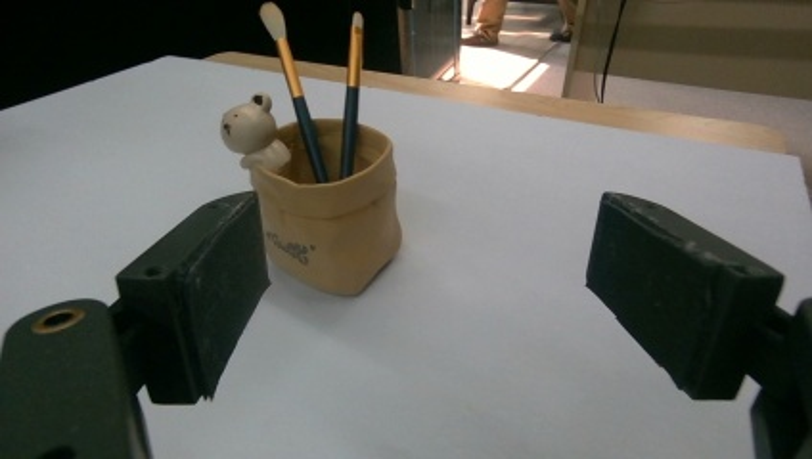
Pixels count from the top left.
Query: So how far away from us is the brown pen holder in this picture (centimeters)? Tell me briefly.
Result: Looks like 21.0 cm.
